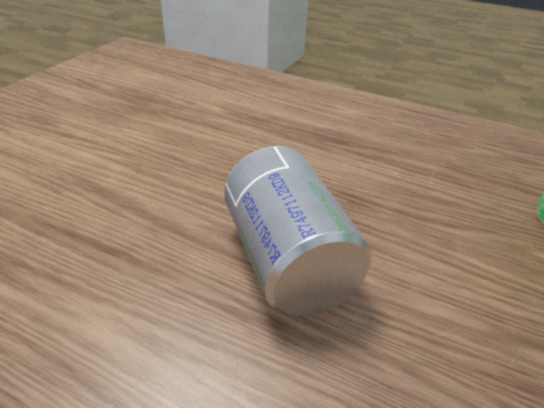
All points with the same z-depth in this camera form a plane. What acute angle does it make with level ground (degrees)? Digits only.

52

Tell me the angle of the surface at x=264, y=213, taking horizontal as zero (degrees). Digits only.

43

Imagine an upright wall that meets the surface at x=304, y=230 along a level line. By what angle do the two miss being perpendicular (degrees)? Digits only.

16

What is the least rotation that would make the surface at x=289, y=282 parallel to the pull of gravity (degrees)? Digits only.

0

